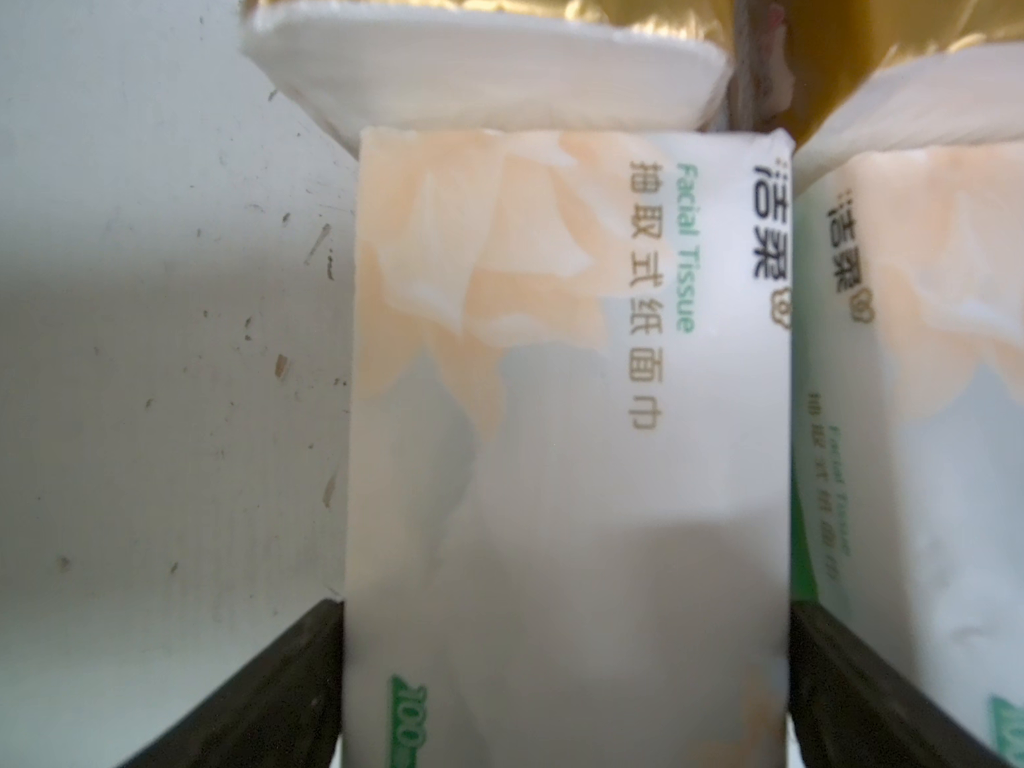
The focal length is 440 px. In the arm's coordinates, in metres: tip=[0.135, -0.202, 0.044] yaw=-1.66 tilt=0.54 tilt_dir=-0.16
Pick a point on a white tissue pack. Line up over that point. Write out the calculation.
White tissue pack: pixel (1001, 404)
Going straight down, the gripper lands at: (563, 559)
Gap right in the picture: about 0.080 m
Gap up in the picture: about 0.043 m
Picture right, in the arm's axes = (cos(yaw), sin(yaw)) = (cos(-1.66), sin(-1.66)) = (-0.089, -0.996)
Picture up, in the arm's axes = (-sin(yaw), cos(yaw)) = (0.996, -0.089)
Move = gap right * picture right + gap up * picture up = 0.080 * (-0.089, -0.996) + 0.043 * (0.996, -0.089) = (0.036, -0.084) m
Target = tip + move = (0.135, -0.202) + (0.036, -0.084) = (0.171, -0.286) m
Length of the move = sqrt(0.036^2 + (-0.084)^2) = 0.091 m
Lined up to begin with (within 0.02 m)? 0.091 >= 0.02, so no
